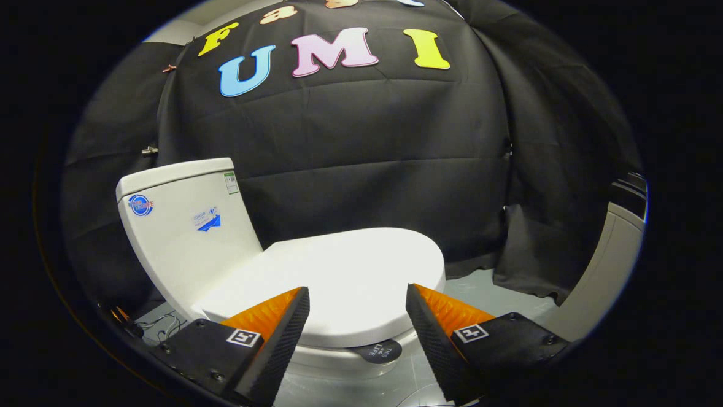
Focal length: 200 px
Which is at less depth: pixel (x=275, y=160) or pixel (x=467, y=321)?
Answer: pixel (x=467, y=321)
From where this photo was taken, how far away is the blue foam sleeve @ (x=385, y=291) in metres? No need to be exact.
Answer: no blue foam sleeve visible
